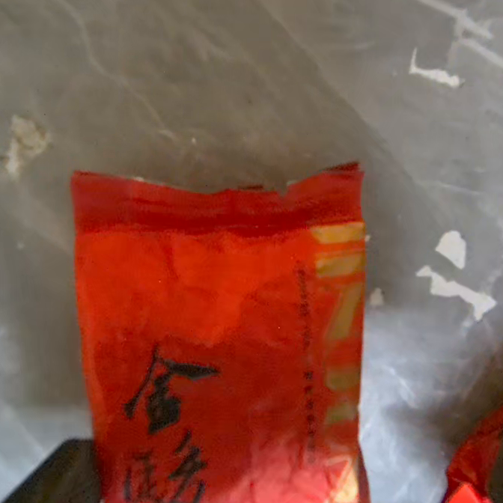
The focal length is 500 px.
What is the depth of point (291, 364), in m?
0.09
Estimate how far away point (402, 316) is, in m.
0.12
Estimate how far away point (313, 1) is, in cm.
10.2
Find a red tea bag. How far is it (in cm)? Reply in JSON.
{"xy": [220, 282], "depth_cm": 8.8}
